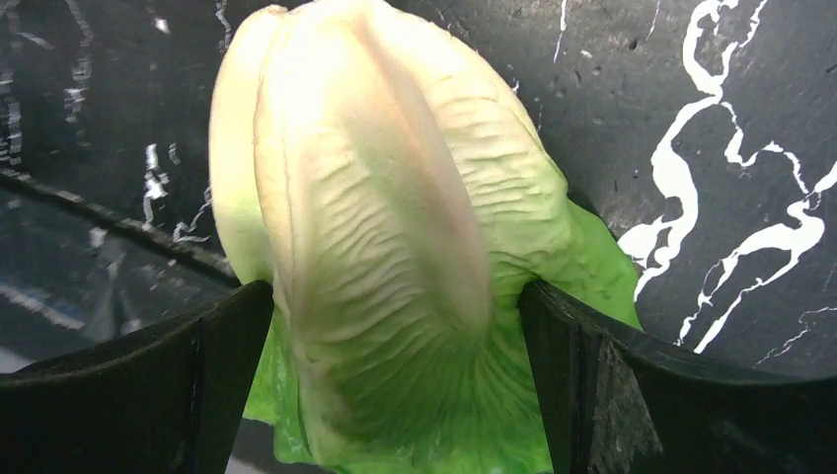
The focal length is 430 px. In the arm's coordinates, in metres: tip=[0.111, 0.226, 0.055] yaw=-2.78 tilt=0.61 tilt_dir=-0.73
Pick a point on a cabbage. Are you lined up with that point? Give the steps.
Cabbage: pixel (393, 209)
Going straight down, the gripper lands at: (395, 290)
Error right in the picture: about 0.005 m
Error up in the picture: about 0.032 m
Picture right, in the arm's axes = (cos(yaw), sin(yaw)) = (cos(-2.78), sin(-2.78)) = (-0.935, -0.354)
Picture up, in the arm's axes = (-sin(yaw), cos(yaw)) = (0.354, -0.935)
Move = error right * picture right + error up * picture up = 0.005 * (-0.935, -0.354) + 0.032 * (0.354, -0.935) = (0.007, -0.032) m
Target = tip + move = (0.111, 0.226) + (0.007, -0.032) = (0.118, 0.194) m
Length of the move = sqrt(0.007^2 + (-0.032)^2) = 0.033 m
Lined up (within 0.02 m)? 0.033 >= 0.02, so no
